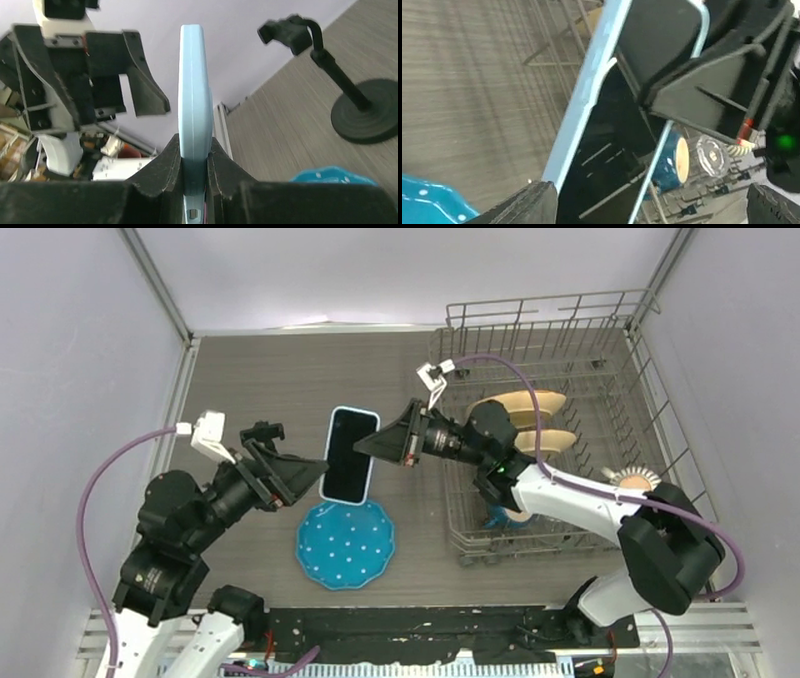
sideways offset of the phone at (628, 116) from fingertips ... left 0.012 metres
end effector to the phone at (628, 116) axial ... 0.059 metres
